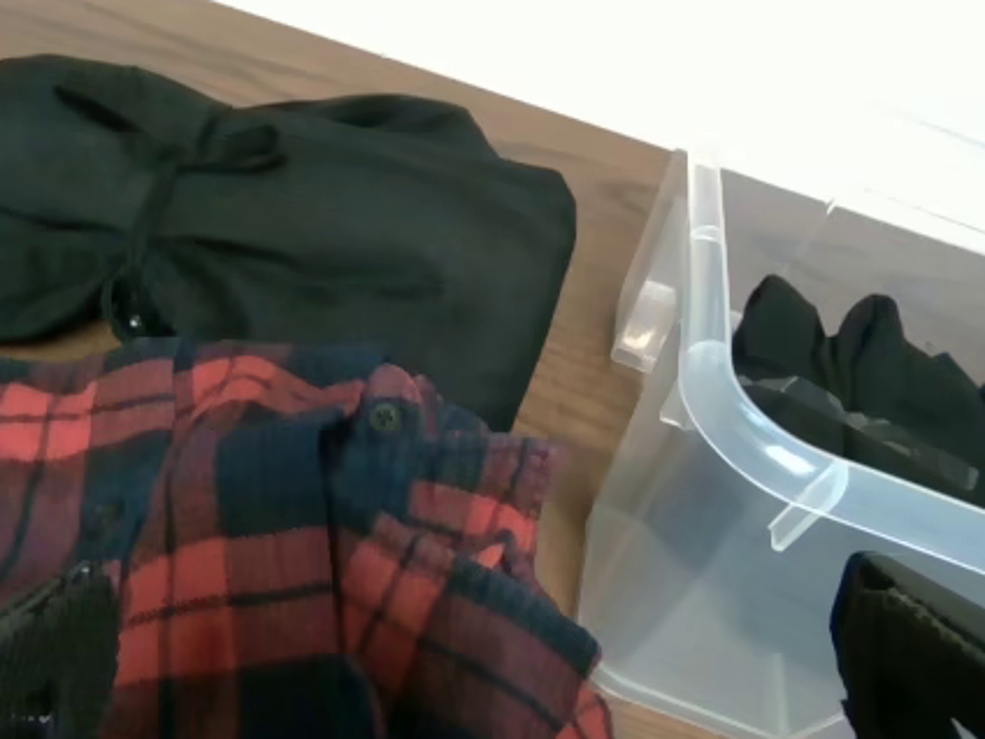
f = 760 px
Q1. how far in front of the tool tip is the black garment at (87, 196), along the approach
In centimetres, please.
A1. Around 22.0 cm.

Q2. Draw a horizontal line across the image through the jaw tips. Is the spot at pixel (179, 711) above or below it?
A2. Below.

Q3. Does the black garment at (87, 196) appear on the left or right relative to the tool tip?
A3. Left.

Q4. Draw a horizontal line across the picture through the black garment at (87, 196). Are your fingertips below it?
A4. Yes.

